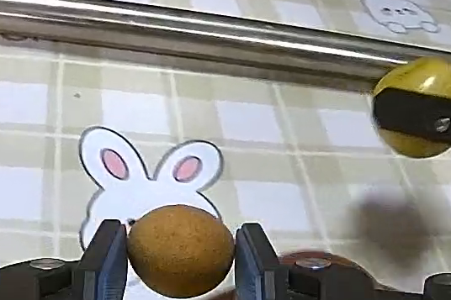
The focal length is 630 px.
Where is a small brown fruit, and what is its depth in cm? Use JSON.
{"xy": [182, 248], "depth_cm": 14.0}
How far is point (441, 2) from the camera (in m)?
0.56
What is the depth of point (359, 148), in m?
0.37
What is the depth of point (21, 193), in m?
0.29
